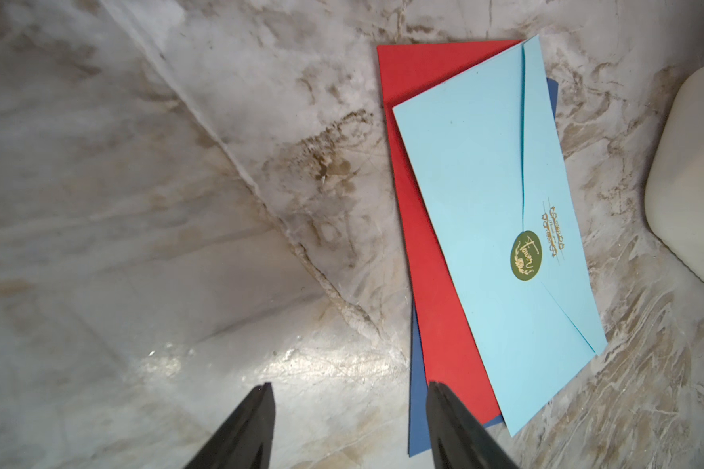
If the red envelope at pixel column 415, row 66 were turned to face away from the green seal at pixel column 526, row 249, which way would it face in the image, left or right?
Left.
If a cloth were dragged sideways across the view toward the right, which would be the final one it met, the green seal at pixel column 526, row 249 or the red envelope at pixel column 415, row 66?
The green seal.
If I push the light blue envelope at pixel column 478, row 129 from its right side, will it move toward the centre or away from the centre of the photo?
Toward the centre.
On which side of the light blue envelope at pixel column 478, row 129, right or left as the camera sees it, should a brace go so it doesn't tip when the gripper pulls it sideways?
Left.
